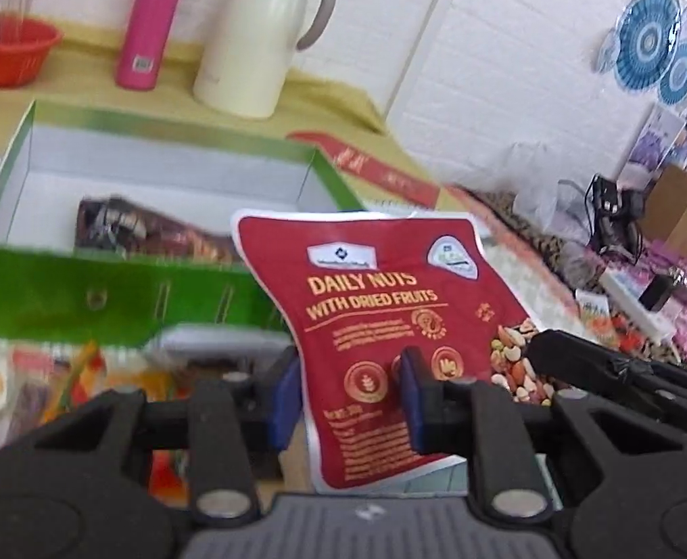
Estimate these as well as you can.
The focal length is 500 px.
> depth of the point at x=451, y=408
Options: 10.6 centimeters | 15.5 centimeters
10.6 centimeters
> Work out how far the point at x=452, y=181 is from the camera's viewpoint.
Options: 109.5 centimeters | 52.8 centimeters
109.5 centimeters
> please estimate depth for the point at x=212, y=55
Options: 43.5 centimeters | 97.3 centimeters | 145.5 centimeters | 65.0 centimeters
65.0 centimeters
> What is the true 3D distance from the point at x=433, y=136 to the point at x=583, y=63?
Options: 43.8 centimeters | 70.2 centimeters
43.8 centimeters
> Which object has the greater depth, the point at x=48, y=258 or the point at x=433, y=136?
Options: the point at x=433, y=136 | the point at x=48, y=258
the point at x=433, y=136
> Would the point at x=583, y=63 be more than 70 centimeters from the camera in this shot?
Options: Yes | No
Yes
> How far from the camera would you say the point at x=418, y=120 is?
Options: 187.8 centimeters | 95.7 centimeters
95.7 centimeters
